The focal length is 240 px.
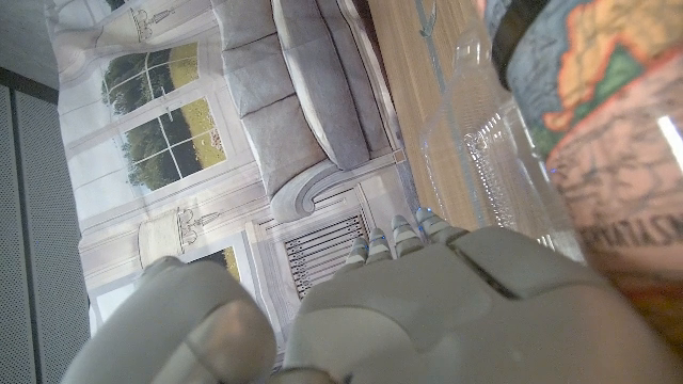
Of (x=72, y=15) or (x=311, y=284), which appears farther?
(x=72, y=15)

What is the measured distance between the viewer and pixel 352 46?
0.561 m

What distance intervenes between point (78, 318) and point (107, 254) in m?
0.186

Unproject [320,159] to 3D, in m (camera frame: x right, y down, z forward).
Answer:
(-0.040, -0.086, 0.559)

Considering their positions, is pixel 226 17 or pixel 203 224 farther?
pixel 226 17

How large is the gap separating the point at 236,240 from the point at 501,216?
522 mm

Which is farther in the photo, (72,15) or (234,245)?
(72,15)

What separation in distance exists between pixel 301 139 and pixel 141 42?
1.776 ft

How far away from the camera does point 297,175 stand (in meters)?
0.561

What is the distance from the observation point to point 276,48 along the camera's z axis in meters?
0.581

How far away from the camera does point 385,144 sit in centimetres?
55.0

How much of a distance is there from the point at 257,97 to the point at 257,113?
1.36 inches

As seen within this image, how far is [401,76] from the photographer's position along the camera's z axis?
0.417 m

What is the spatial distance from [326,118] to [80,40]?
734 mm

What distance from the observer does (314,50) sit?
1.859 feet

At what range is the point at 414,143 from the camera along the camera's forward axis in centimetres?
43.4

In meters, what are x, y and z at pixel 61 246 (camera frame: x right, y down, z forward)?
(-0.689, 0.109, 0.592)

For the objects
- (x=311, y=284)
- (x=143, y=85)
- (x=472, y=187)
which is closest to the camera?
(x=472, y=187)

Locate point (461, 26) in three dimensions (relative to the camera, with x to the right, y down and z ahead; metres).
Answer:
(0.106, -0.136, 0.202)

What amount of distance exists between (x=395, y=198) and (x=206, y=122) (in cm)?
48.2

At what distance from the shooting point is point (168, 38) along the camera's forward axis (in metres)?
0.653

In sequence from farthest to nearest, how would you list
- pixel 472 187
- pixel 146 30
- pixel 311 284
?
pixel 146 30 → pixel 311 284 → pixel 472 187

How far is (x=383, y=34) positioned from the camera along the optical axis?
18.88 inches
